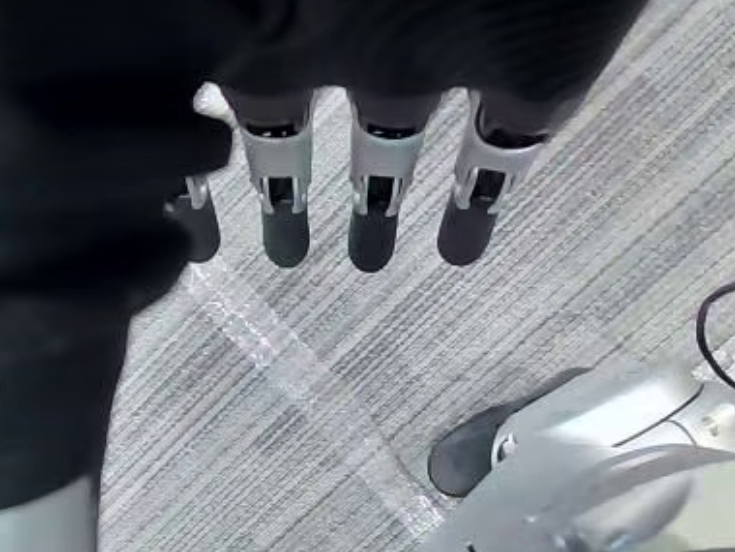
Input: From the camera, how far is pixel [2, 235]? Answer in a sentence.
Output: Pixel [2, 235] lies at roughly 4.8 centimeters from the camera.
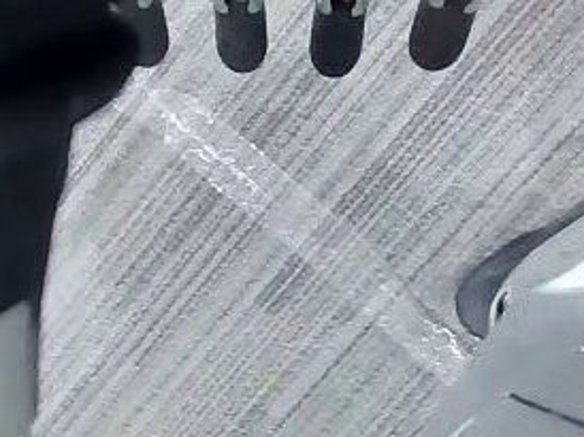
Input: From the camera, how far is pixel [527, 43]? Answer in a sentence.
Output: Pixel [527, 43] lies at roughly 58.7 centimeters from the camera.
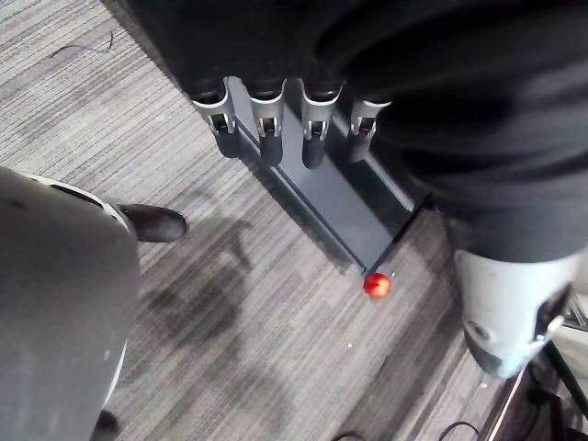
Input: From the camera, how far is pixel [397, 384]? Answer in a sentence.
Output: Pixel [397, 384] lies at roughly 72.8 centimeters from the camera.
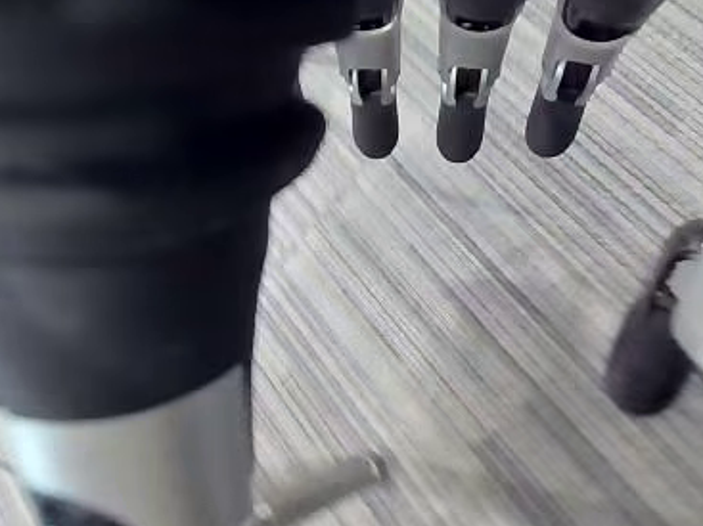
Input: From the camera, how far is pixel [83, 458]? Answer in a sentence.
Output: Pixel [83, 458] lies at roughly 11.6 centimeters from the camera.
